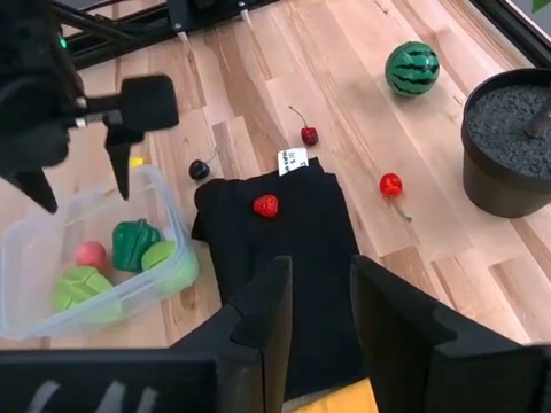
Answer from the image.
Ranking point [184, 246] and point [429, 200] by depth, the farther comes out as point [429, 200].
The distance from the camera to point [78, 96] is 10.7 in.
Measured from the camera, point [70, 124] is 10.7 in away.
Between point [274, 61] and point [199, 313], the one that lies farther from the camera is point [274, 61].
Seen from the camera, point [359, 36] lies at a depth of 21.1 in.
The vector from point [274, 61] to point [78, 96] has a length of 13.2 in.
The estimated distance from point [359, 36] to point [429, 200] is 11.3 in.
